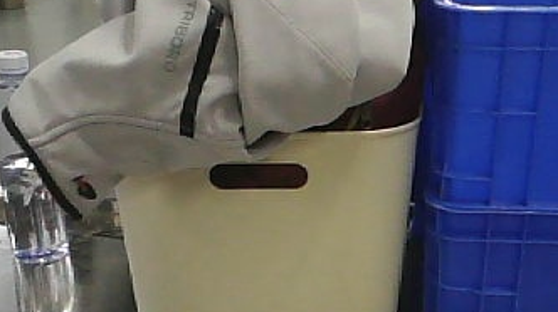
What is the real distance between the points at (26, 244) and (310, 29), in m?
0.534
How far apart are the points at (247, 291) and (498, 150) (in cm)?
23.3
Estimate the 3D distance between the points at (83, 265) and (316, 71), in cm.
49.4
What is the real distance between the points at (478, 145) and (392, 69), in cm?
11.8
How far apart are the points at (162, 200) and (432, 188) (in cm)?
22.1
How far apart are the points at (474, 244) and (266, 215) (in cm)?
17.2
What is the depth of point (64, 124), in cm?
53.8
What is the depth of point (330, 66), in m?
0.537
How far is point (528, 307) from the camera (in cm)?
70.3
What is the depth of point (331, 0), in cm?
53.9
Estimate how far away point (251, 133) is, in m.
0.538
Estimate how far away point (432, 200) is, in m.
0.677
